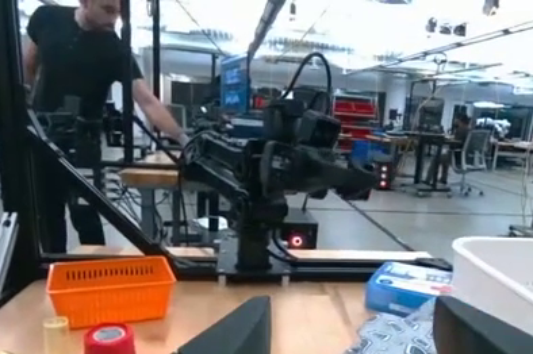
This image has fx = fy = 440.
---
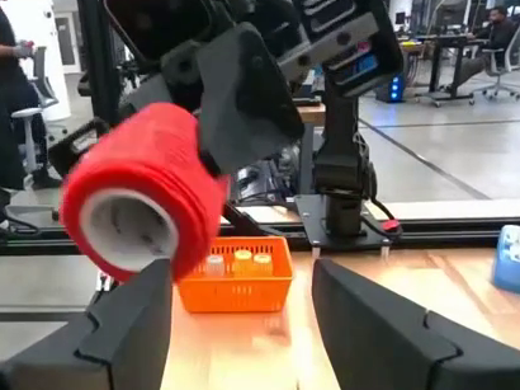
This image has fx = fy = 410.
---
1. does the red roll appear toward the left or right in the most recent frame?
Left.
